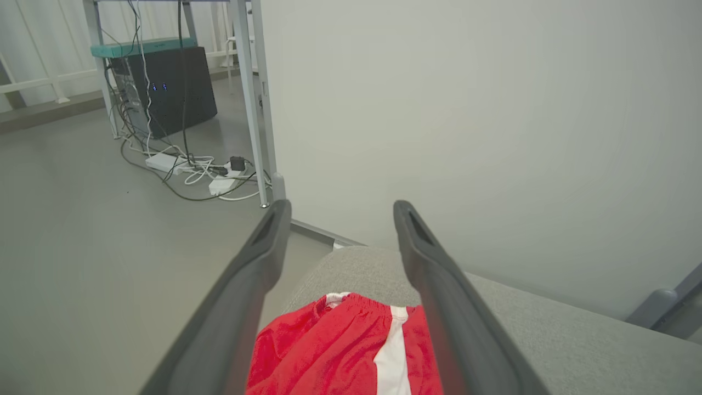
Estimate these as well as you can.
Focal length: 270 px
Prompt: Quick one: point 360,269 or the garment located at 340,351, which is farther out from the camera? Answer in a sentence.
Response: The more distant is point 360,269.

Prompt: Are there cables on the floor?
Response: Yes, there are several cables lying on the floor.

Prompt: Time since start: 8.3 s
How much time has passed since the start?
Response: 8.3 seconds have passed since the start.

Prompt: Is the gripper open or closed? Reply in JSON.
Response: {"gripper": "open"}

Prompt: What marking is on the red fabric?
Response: A white stripe

